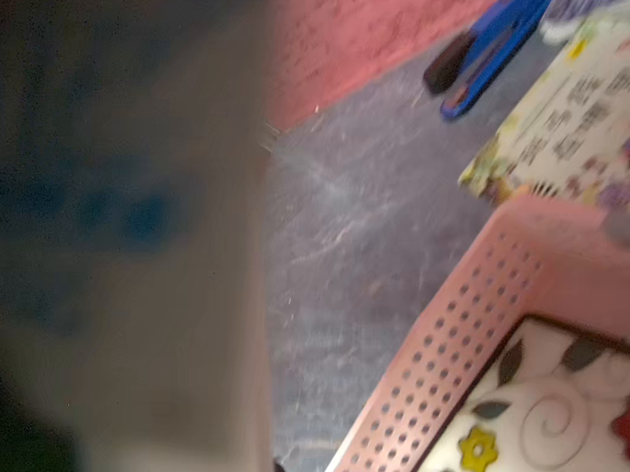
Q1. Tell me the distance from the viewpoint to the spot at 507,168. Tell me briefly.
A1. Roughly 43.8 centimetres from the viewpoint.

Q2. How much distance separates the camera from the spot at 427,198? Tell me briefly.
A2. Looks like 50.1 centimetres.

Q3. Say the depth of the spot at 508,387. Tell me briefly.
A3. Roughly 32.6 centimetres from the viewpoint.

